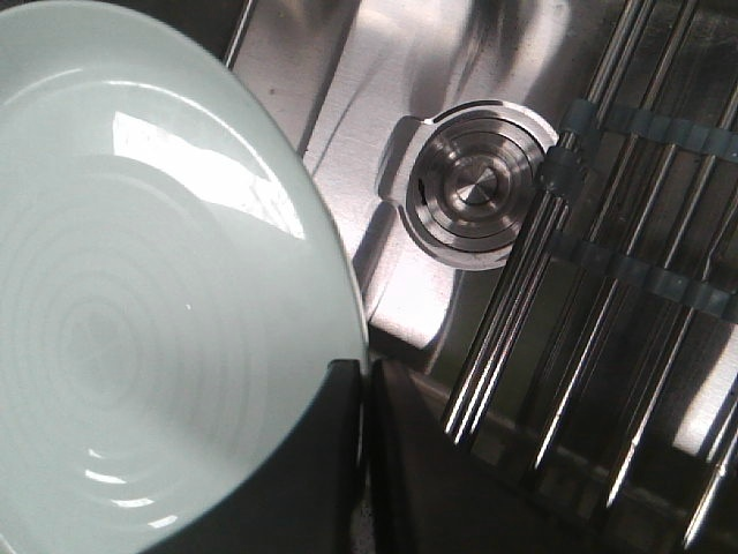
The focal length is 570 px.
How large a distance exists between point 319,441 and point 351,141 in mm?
445

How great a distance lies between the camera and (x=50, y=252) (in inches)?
6.07

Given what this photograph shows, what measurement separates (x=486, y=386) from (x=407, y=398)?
262mm

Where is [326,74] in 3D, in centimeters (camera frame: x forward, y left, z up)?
(52.6, 3.7, 17.0)

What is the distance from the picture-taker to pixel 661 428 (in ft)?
1.272

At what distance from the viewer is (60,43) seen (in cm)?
13.5

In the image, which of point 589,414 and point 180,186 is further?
point 589,414

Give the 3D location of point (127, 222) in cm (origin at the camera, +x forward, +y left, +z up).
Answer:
(14.5, 6.1, 0.9)

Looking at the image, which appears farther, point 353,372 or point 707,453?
point 707,453

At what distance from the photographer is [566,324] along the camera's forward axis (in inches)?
16.93

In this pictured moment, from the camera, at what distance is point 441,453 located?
8.1cm

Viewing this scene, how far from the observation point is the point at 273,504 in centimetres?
6.7

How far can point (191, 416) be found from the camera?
0.470ft

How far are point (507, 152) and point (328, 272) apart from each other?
14.23 inches

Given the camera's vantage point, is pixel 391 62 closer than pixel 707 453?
No

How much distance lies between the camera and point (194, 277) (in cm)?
14.0

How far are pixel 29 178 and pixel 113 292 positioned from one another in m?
0.039

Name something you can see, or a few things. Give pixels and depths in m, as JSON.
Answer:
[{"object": "plate", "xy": [138, 300], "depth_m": 0.146}, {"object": "sink drain", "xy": [473, 186], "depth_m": 0.465}]
